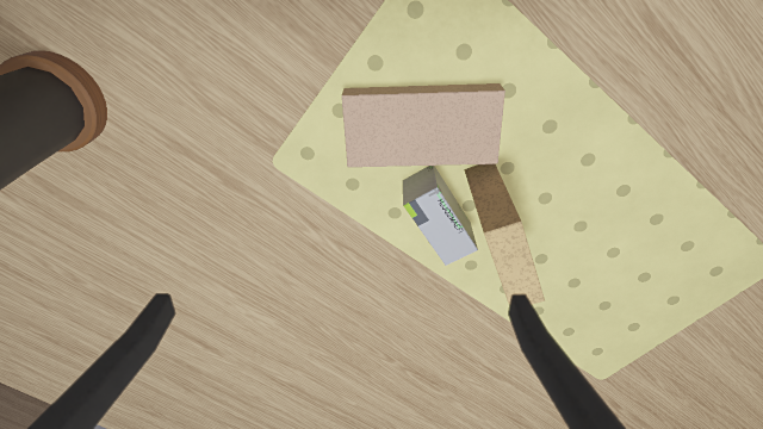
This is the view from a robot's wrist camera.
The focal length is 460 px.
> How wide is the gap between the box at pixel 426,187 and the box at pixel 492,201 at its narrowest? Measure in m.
about 0.012 m
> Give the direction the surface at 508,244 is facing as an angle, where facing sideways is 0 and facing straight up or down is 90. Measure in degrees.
about 90 deg
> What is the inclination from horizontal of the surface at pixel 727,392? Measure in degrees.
about 0 deg
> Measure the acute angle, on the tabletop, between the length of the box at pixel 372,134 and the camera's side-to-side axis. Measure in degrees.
about 2 deg
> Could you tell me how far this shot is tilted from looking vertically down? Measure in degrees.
about 31 deg
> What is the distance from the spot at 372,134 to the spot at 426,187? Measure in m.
about 0.069 m
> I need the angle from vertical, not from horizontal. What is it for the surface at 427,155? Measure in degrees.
about 90 deg
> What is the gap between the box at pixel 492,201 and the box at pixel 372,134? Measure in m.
about 0.006 m
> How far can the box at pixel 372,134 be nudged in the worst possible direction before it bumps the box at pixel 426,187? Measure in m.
about 0.009 m
